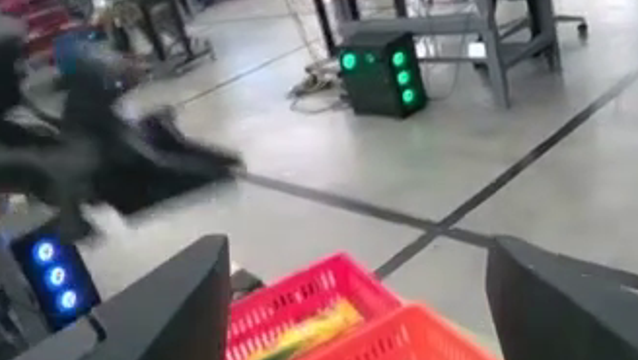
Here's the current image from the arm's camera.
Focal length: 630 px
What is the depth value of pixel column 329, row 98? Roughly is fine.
About 4.4 metres

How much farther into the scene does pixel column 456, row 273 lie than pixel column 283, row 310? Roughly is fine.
About 1.7 metres

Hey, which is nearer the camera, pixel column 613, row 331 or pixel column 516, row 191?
Pixel column 613, row 331

